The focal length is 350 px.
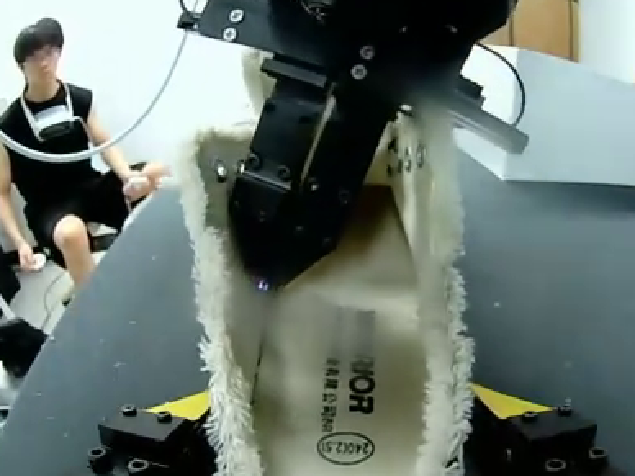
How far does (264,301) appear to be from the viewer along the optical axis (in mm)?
134

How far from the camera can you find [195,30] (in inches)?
4.18

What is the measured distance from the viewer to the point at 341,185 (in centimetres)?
11.6

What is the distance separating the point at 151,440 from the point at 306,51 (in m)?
0.114

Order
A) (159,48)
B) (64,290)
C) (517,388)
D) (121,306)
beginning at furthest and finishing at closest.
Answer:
(64,290)
(159,48)
(121,306)
(517,388)

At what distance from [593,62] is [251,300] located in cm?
178.9

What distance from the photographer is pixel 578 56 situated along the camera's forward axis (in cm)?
109.4

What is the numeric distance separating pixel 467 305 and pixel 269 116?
0.458ft

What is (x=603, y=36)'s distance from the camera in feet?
3.103

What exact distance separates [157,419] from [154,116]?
167.7 cm

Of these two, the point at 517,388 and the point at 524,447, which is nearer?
the point at 524,447

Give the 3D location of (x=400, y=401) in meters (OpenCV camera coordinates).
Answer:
(0.026, 0.052, 0.099)

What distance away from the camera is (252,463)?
0.245 ft

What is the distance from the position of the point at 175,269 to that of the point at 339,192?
15.9cm

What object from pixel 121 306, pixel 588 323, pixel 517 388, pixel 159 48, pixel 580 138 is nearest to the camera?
pixel 517 388

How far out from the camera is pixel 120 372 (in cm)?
15.0

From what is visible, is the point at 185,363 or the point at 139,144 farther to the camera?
the point at 139,144

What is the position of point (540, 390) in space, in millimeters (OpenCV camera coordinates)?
(99, 67, 120)

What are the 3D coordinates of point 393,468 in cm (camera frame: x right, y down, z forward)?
(2.0, 6.4, 7.9)

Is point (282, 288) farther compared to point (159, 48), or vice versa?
point (159, 48)

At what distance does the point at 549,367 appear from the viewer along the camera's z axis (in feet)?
0.425

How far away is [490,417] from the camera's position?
0.074 m

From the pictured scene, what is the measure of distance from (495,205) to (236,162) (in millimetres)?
236
